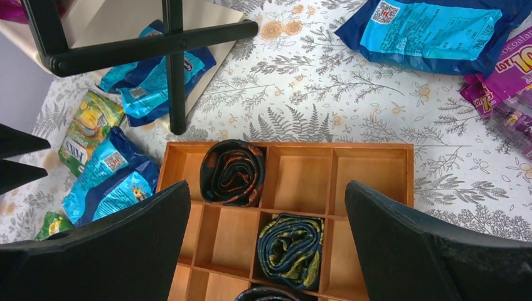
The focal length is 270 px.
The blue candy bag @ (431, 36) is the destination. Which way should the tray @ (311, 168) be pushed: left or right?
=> right
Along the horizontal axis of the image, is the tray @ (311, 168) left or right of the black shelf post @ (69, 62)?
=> right
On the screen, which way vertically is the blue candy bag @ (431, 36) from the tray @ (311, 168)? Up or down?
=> up
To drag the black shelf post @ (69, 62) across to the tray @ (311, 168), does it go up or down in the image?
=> down
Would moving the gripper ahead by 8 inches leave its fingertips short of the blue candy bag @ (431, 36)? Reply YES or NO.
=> YES
